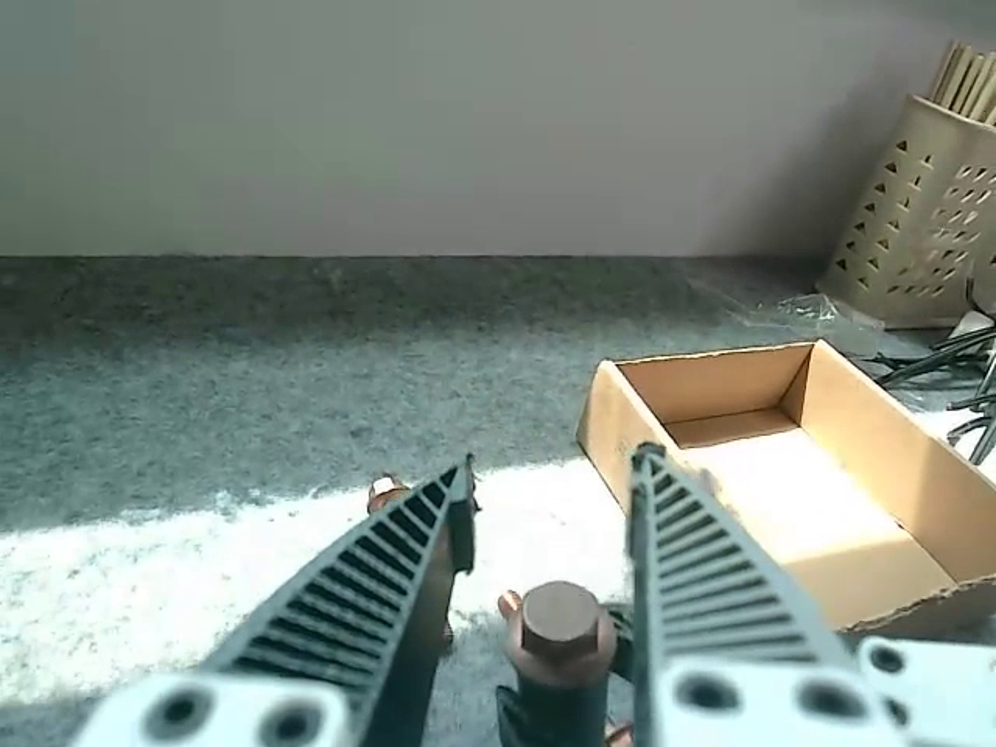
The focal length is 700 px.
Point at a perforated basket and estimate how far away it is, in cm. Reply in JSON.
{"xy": [922, 226], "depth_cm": 47.6}
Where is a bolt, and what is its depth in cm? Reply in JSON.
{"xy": [562, 610], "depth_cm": 12.8}
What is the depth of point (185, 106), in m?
0.384
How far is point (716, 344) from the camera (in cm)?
47.7
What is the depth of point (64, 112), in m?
0.366
